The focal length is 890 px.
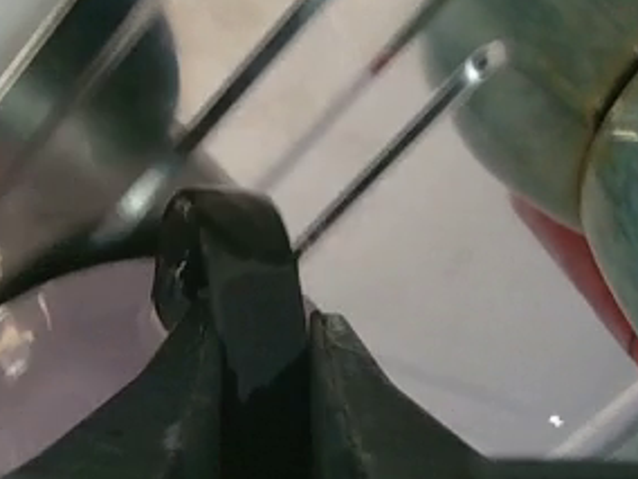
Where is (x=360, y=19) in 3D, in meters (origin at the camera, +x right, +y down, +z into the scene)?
(0.008, -0.041, 0.162)

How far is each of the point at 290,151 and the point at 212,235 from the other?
2.12 inches

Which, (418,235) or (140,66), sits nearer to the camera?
(140,66)

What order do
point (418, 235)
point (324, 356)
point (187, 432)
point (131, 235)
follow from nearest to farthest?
point (187, 432), point (324, 356), point (131, 235), point (418, 235)

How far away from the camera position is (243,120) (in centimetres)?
16.7

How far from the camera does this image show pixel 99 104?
15.0 cm

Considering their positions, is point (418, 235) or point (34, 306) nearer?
point (34, 306)

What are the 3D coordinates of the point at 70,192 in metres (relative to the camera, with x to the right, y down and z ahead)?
(-0.046, -0.009, 0.161)

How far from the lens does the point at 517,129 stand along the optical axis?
20.6 cm

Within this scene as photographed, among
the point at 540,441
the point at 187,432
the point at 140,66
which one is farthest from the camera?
the point at 540,441

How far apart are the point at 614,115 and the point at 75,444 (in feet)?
0.533

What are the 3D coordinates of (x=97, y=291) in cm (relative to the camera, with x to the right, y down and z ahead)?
(-4.3, 1.0, 17.0)

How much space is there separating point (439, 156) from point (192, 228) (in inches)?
3.29

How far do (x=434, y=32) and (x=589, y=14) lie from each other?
0.039 meters

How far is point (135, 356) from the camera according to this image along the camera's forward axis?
16.4cm

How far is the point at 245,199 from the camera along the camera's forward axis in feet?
0.448

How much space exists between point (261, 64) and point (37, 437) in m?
0.079

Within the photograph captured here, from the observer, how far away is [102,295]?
170mm

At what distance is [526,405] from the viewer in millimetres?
316

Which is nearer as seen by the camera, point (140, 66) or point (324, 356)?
point (324, 356)

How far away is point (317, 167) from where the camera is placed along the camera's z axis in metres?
0.186

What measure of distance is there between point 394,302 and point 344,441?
148mm

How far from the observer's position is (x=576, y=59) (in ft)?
0.648
